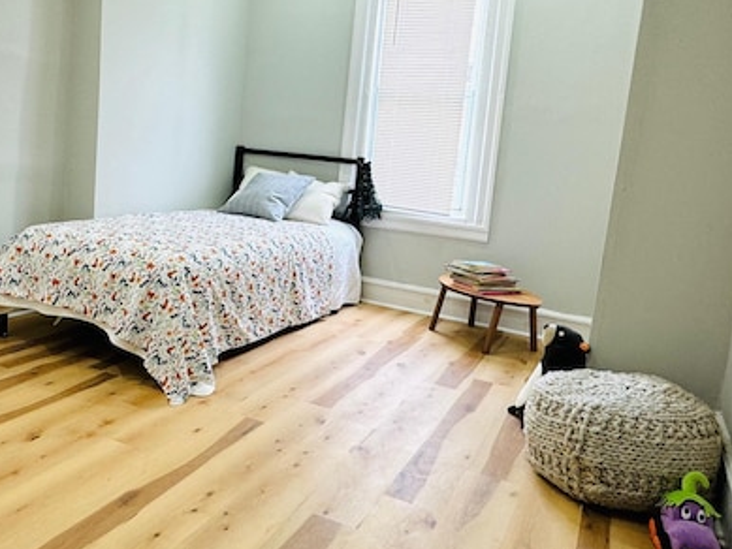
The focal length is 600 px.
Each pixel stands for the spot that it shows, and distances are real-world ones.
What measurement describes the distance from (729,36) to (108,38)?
3.02 metres

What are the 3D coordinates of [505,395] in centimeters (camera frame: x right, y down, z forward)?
(64, 56, 289)

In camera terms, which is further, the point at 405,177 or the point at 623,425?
the point at 405,177

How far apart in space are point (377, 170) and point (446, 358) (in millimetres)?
1568

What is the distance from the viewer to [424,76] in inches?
158

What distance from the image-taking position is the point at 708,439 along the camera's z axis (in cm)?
192

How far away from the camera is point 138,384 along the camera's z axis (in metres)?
2.56

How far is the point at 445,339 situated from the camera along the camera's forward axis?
369 cm

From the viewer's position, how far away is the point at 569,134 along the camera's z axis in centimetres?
370

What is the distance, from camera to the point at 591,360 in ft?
8.05

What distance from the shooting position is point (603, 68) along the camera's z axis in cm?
357

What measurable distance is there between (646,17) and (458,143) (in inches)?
74.1

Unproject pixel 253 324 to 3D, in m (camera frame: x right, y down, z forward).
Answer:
(-0.58, 0.24, 2.98)

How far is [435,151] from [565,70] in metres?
0.94

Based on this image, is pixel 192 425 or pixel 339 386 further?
pixel 339 386

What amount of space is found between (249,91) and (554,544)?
3803mm

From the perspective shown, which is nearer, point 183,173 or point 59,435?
point 59,435

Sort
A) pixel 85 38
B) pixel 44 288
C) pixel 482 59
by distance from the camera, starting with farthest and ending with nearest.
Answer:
1. pixel 482 59
2. pixel 85 38
3. pixel 44 288

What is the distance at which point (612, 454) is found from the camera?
75.4 inches

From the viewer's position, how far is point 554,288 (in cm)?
386

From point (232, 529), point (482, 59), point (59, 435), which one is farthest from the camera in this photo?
point (482, 59)

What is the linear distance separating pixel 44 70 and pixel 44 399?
192 centimetres

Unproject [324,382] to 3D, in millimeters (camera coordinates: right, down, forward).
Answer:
(-203, 498, 2823)
